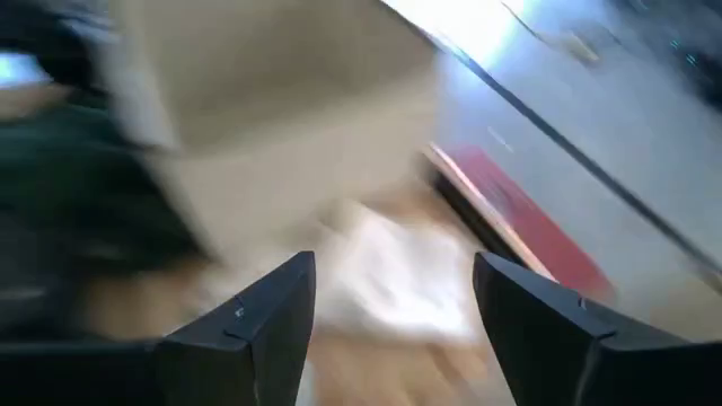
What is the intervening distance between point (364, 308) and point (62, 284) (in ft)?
0.993

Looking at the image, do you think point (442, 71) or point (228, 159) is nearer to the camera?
point (228, 159)

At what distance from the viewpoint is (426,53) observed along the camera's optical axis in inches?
15.98

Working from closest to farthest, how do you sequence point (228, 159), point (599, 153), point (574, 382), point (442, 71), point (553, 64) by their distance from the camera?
point (574, 382) → point (228, 159) → point (442, 71) → point (599, 153) → point (553, 64)

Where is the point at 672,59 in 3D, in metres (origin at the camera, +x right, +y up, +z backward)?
(2.182, 1.036, -2.587)

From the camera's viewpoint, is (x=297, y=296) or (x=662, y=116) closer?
(x=297, y=296)

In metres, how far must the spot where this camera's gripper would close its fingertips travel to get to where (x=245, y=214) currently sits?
0.275

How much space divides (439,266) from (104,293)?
391 millimetres

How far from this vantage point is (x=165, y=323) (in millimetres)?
395

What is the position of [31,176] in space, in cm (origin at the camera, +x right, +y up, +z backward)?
(-32.4, 2.7, -35.2)

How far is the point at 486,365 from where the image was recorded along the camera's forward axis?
39.6 centimetres

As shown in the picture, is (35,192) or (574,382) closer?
(574,382)

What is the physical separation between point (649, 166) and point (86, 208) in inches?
92.79

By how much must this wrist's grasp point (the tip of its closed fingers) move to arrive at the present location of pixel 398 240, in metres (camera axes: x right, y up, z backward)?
(0.032, -0.028, -0.370)

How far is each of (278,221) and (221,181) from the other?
3.80 inches

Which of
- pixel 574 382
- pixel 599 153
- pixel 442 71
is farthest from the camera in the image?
pixel 599 153

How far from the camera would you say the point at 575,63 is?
2.447 metres

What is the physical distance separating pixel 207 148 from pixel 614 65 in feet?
9.800

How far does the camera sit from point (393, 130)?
0.362 m

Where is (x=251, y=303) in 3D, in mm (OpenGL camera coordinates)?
(-22, -19, -71)

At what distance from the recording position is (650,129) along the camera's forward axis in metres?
2.098

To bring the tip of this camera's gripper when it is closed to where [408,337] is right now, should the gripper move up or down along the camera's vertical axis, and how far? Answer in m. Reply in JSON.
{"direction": "down", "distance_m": 0.129}

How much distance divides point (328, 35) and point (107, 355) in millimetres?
609

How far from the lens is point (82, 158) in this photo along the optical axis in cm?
36.2

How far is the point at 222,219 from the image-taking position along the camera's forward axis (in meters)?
0.344

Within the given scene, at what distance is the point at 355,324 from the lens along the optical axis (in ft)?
1.349

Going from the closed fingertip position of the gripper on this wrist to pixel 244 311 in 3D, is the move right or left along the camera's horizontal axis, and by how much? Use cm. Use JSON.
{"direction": "left", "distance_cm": 3.3}
